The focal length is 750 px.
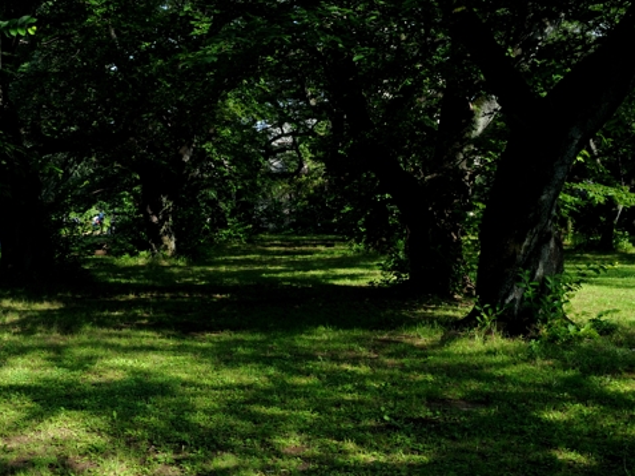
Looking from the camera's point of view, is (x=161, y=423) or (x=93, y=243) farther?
(x=93, y=243)

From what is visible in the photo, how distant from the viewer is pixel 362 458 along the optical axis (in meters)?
5.89

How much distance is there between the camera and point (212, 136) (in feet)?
73.2

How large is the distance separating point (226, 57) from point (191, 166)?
505 inches

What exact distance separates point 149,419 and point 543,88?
8392mm

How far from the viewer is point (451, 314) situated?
11964 millimetres

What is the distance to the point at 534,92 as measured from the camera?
10973mm

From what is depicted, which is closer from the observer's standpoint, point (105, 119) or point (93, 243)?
point (105, 119)

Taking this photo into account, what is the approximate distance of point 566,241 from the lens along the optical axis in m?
27.9

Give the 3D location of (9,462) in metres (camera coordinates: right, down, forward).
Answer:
(-2.40, 1.75, 5.45)

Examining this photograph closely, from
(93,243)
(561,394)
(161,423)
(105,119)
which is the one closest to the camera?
(161,423)

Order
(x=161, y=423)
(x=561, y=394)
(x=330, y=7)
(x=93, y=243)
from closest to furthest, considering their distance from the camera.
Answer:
(x=161, y=423) < (x=561, y=394) < (x=330, y=7) < (x=93, y=243)

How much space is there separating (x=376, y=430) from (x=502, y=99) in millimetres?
5494

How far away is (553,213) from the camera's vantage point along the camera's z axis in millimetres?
10400

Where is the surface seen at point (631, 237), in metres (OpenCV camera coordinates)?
(11.98, 0.14, 32.11)

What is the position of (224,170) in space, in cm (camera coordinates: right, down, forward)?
(-312, -218, 2485)

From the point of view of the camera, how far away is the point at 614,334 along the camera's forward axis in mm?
10729

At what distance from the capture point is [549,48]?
12326 mm

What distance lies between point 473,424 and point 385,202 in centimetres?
795

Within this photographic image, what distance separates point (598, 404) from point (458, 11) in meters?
4.93

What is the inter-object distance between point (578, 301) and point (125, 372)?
9147mm

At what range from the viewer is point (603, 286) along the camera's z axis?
1687 cm

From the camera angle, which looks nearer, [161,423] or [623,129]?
[161,423]
